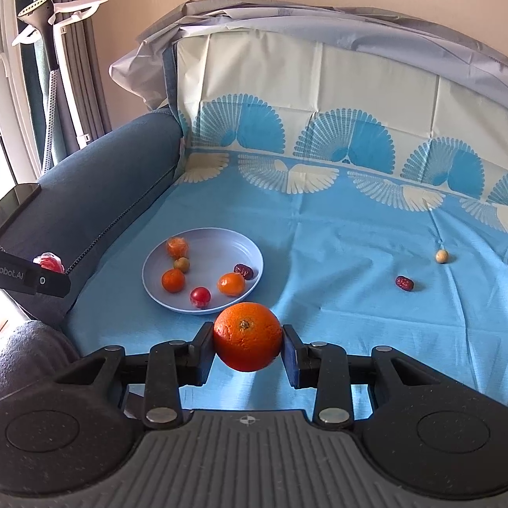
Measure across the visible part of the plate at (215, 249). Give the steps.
Physical size: about 19.8 cm
Edge pixels: (142, 271), (262, 271)
Size in the image = 262 - 142 = 120 px
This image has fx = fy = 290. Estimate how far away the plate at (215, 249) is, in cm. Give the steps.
Distance = focal length * physical size / size in the image = 290 * 19.8 / 120 = 47.9 cm
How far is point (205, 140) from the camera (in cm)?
76.6
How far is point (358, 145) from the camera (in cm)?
69.4
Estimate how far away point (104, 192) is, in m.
0.512
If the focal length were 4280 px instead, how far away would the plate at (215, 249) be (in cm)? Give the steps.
Distance = focal length * physical size / size in the image = 4280 * 19.8 / 120 = 706.2 cm
